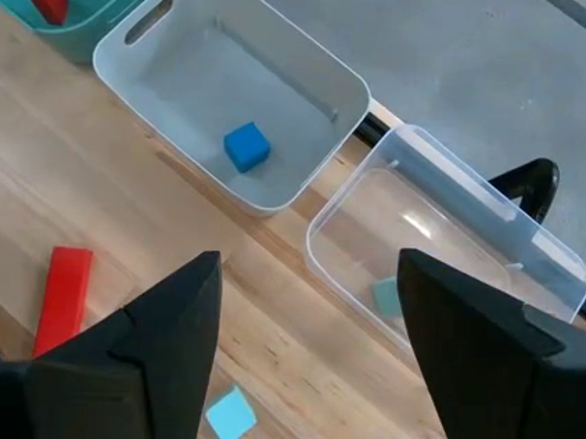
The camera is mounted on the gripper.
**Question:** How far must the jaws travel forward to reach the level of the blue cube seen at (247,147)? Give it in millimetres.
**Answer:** 289

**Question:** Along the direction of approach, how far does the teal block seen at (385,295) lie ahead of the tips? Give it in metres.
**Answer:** 0.253

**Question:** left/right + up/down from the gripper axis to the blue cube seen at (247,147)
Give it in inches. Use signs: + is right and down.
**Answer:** -1.4, 1.8

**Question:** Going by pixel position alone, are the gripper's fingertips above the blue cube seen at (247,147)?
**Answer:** no

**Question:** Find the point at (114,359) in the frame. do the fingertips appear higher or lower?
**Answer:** higher

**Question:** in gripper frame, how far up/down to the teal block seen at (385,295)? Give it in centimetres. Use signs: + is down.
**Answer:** 17.5

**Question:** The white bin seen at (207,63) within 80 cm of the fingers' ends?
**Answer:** yes

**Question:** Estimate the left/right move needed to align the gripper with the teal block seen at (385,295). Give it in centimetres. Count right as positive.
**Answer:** 9.1

